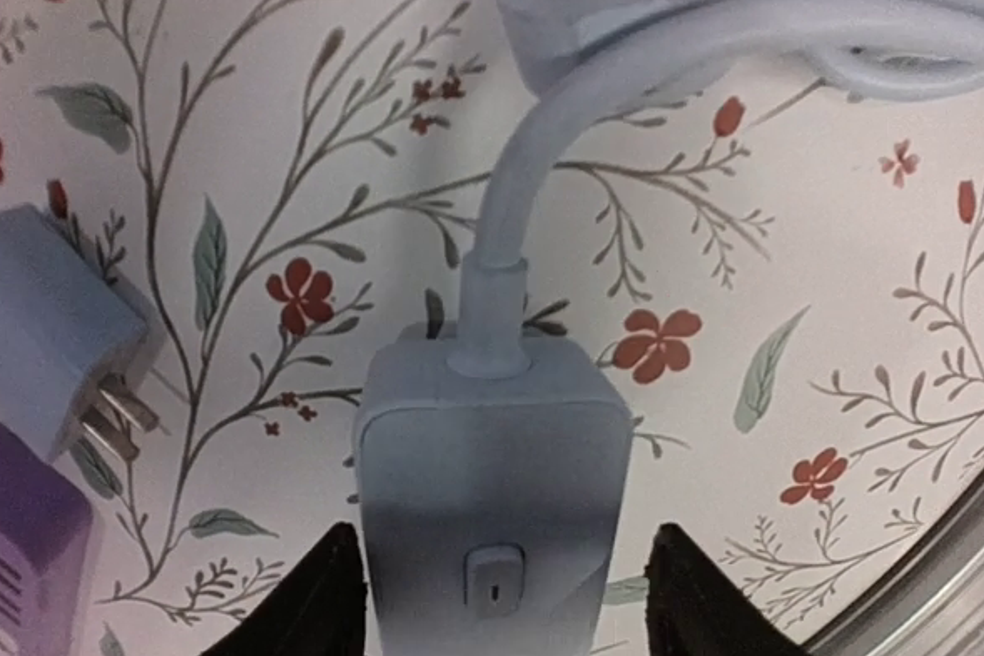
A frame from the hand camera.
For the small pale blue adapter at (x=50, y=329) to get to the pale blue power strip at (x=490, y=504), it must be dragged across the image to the right.
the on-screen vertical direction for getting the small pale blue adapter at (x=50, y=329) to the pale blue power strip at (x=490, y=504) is down
